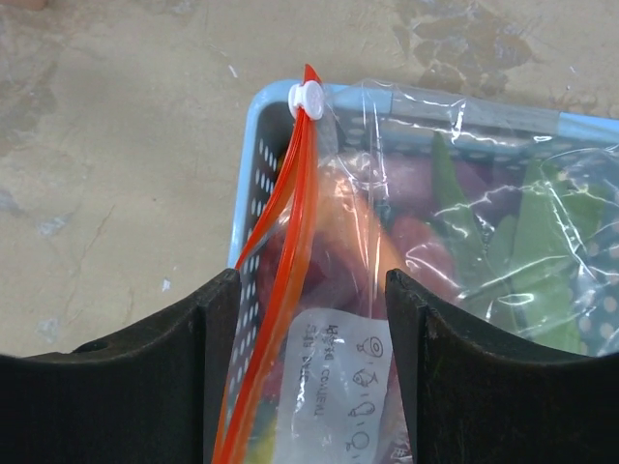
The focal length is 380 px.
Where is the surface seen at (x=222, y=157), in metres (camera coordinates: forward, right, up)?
(0.256, -0.063, 0.054)

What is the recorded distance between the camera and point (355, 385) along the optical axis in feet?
0.605

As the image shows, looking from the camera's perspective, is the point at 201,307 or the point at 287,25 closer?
the point at 201,307

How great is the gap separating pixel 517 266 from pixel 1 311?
32.3cm

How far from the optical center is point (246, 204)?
0.172 m

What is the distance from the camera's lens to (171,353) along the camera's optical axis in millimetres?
81

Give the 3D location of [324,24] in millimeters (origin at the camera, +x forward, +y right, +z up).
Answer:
(257, 6, 145)

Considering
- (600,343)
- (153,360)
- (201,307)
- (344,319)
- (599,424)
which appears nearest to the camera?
(599,424)

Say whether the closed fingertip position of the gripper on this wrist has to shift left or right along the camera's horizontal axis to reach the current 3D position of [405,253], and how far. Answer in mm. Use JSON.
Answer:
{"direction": "right", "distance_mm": 46}

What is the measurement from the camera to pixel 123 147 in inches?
10.02

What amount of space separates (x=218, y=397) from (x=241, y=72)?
0.701ft

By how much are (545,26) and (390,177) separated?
17.4 centimetres

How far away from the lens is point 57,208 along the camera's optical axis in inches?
9.98

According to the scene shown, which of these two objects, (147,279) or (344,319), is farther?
(147,279)

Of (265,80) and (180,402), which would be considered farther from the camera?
(265,80)

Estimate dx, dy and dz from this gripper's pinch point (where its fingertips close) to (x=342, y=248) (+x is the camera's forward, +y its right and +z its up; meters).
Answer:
(0.032, 0.014, 0.010)

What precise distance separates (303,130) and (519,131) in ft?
0.342

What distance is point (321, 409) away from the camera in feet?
0.610

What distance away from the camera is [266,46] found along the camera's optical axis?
0.841 ft

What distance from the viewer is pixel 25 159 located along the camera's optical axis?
0.253m

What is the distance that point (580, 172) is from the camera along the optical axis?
0.202 metres

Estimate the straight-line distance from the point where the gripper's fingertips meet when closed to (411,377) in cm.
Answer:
5.3

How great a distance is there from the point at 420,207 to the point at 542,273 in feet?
0.232

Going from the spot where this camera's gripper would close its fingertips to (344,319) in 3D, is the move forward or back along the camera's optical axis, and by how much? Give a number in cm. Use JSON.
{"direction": "forward", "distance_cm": 3.2}

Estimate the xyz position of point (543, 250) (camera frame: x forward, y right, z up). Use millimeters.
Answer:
(197, 119, -7)

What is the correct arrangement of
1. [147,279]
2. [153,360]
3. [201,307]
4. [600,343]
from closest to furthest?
[153,360], [201,307], [600,343], [147,279]

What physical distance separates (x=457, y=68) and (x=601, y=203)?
0.414ft
